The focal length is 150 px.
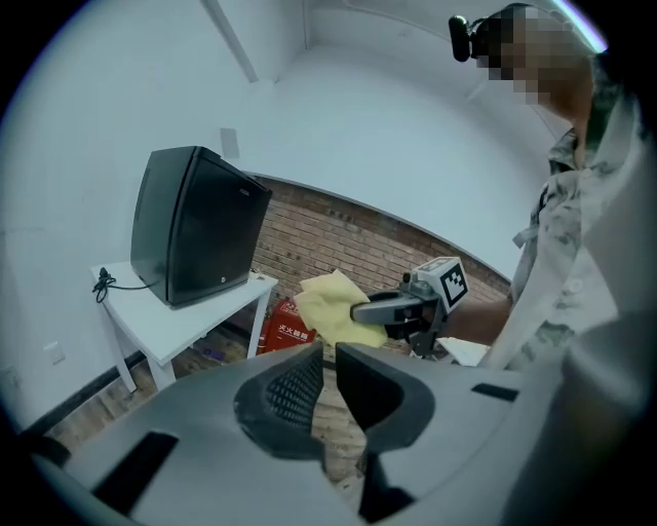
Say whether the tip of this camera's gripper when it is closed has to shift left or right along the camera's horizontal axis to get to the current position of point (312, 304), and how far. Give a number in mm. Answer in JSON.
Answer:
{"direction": "left", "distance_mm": 27}

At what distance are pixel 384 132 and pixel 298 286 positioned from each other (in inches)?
53.25

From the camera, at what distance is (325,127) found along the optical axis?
0.892m

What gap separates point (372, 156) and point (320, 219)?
586mm

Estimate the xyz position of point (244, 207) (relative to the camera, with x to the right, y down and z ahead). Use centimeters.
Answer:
(-31.9, -22.2, 53.0)

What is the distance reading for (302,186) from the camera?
3.368ft

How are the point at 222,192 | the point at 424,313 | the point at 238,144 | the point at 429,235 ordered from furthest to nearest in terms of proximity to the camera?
the point at 429,235, the point at 238,144, the point at 222,192, the point at 424,313

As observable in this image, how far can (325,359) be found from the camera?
1.296 m

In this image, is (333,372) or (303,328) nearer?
(303,328)

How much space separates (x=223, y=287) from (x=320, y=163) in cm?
94.4

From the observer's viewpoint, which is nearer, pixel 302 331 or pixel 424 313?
pixel 424 313

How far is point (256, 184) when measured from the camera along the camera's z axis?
0.533 m

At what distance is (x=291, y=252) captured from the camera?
1195mm

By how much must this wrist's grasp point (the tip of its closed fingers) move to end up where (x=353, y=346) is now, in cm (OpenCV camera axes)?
(0.9, 0.1, -1.5)

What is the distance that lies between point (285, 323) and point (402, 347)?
1108mm

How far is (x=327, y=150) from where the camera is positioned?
92.1 centimetres

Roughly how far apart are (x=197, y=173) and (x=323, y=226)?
0.928 meters

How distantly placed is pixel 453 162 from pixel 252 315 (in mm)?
2145

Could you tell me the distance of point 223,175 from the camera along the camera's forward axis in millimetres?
369

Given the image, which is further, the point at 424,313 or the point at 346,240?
the point at 346,240

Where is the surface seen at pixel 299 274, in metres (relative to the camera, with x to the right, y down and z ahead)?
(-0.231, 0.078, 1.214)

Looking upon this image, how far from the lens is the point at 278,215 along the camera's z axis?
1162 mm

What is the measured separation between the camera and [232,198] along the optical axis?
45.1 cm

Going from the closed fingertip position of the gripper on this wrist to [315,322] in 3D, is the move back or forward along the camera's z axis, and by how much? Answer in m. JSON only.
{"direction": "forward", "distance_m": 0.076}

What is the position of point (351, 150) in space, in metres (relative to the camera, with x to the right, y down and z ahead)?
(0.160, -0.789, 0.915)

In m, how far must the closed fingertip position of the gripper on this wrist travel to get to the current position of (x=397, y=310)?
0.135

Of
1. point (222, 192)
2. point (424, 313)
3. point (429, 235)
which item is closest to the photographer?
point (424, 313)
